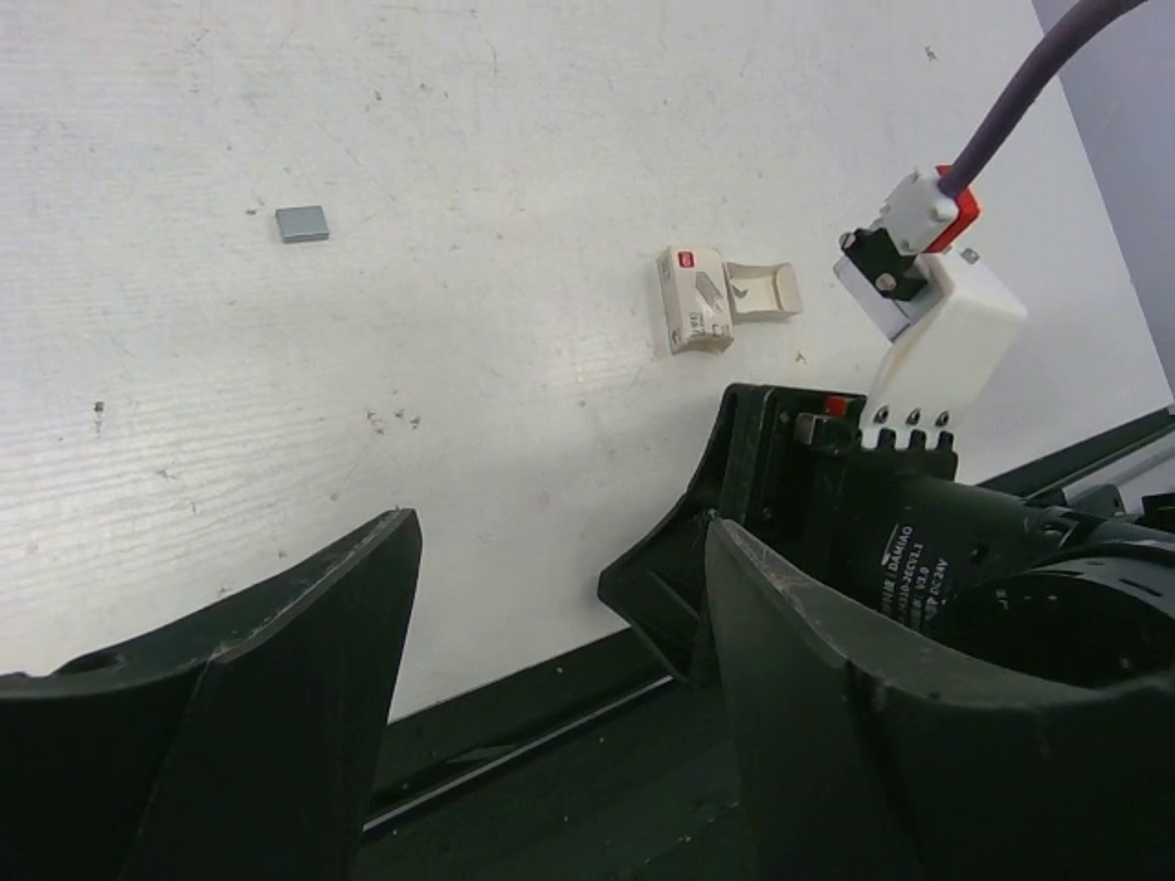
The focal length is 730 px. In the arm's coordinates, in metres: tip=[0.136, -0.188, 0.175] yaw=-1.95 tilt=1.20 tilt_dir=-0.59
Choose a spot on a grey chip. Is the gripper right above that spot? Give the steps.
Grey chip: at (300, 224)
Where the gripper would land: (383, 582)
Error right in the image ≈ -0.048 m
Error up in the image ≈ 0.143 m
Image right, in the arm's axes = (cos(yaw), sin(yaw)) = (cos(-1.95), sin(-1.95)) = (-0.370, -0.929)
Image up, in the arm's axes = (-sin(yaw), cos(yaw)) = (0.929, -0.370)
Move = error right * image right + error up * image up = -0.048 * (-0.370, -0.929) + 0.143 * (0.929, -0.370) = (0.151, -0.008) m
Target = tip + move = (0.136, -0.188) + (0.151, -0.008) = (0.287, -0.196) m
Length of the move = sqrt(0.151^2 + (-0.008)^2) = 0.151 m
Lined up (within 0.02 m)? 0.151 >= 0.02, so no
